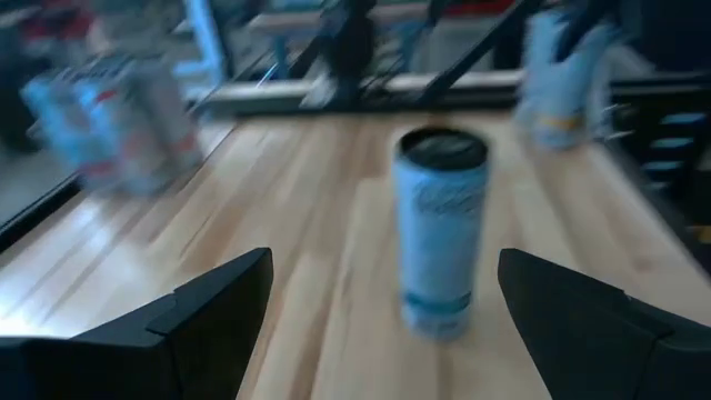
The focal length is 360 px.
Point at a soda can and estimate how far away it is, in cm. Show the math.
Position in the image: (107, 93)
Edge pixels: (105, 139), (148, 117)
Size in pixels = sqrt((148 - 105)**2 + (139 - 117)**2) = 48 px
Physical size ~ 5.7 cm
Distance from the camera = focal length * physical size / size in pixels = 360 * 5.7 / 48 = 42.8 cm
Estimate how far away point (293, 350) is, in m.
0.288
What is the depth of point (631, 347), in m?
0.062
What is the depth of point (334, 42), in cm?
57.1
